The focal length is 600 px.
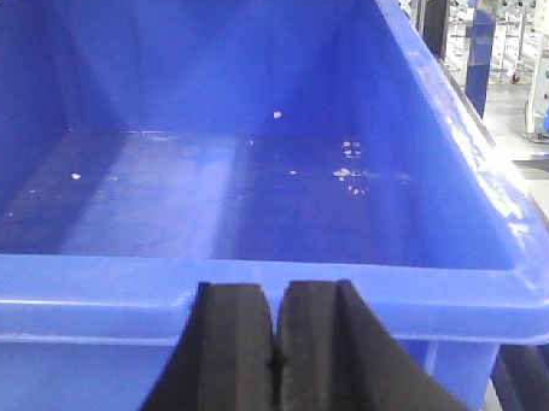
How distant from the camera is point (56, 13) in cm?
57.6

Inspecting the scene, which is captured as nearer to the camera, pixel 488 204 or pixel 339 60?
pixel 488 204

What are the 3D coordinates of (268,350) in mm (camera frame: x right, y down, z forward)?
(-1, 22, 94)

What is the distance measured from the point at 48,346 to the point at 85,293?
0.03 metres

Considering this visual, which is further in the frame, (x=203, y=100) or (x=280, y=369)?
(x=203, y=100)

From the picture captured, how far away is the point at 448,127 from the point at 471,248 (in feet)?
0.22

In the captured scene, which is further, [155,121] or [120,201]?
[155,121]

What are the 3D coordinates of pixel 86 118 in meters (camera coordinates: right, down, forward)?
(-0.199, -0.092, 0.630)

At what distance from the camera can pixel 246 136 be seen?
24.65 inches

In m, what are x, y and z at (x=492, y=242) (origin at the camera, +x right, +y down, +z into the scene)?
(0.076, 0.013, 0.213)

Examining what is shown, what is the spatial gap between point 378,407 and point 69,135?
60.3 centimetres

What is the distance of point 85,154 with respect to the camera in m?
0.59

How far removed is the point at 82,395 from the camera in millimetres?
205

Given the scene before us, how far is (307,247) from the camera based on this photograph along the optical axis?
470 millimetres

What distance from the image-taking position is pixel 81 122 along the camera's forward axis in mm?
631

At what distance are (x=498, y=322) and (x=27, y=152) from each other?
1.552ft

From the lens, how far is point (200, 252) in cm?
46.5

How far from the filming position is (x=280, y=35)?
1.899ft

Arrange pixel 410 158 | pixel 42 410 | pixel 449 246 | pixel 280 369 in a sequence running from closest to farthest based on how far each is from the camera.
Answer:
pixel 280 369, pixel 42 410, pixel 449 246, pixel 410 158

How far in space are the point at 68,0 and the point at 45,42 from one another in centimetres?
4.7

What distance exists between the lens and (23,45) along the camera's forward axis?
532mm

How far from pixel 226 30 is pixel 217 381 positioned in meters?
0.53

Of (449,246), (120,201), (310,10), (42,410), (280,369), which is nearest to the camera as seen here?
(280,369)
